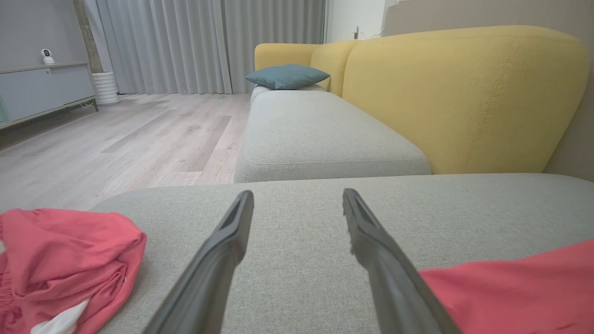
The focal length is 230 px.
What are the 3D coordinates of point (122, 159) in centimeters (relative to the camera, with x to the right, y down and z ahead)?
(-104.9, -10.8, 134.0)

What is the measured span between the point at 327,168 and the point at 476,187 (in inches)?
12.39

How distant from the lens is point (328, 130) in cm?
71.5

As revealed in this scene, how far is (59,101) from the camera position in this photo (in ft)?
6.25

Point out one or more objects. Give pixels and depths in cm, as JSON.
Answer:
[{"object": "yellow backrest", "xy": [464, 93], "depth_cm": 57.3}, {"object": "blue cushion", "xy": [288, 75], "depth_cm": 158.1}, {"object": "pale wooden floor", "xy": [139, 134], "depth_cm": 175.4}]

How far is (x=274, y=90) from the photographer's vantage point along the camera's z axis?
1.56 m

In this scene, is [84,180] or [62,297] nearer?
[62,297]

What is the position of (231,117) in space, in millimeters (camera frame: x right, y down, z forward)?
(-647, -590, 2238)

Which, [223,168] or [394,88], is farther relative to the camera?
[223,168]

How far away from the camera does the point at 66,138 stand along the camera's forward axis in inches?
64.68

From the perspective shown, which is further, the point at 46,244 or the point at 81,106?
the point at 81,106

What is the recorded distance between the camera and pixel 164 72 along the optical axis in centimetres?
324.4

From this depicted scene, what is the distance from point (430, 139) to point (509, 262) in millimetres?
564

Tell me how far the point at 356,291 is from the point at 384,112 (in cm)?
91.3

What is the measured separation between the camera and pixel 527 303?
194 mm

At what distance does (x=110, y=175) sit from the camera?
117.6 centimetres

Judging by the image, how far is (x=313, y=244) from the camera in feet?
0.90

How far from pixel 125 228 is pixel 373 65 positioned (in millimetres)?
1173
